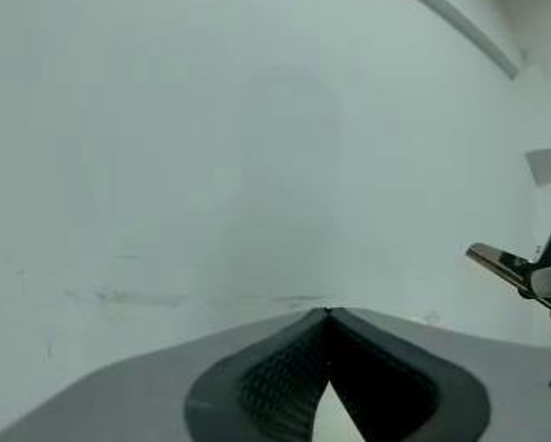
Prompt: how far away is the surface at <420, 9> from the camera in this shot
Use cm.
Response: Approx. 65.7cm.

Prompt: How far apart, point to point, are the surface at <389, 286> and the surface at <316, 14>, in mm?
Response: Approx. 728mm.

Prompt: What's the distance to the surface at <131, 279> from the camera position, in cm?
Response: Approx. 41.0cm.

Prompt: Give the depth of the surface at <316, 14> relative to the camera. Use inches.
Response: Approx. 20.4in.

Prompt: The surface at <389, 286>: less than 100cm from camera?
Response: Yes.

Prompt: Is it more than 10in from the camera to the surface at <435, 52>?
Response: Yes.

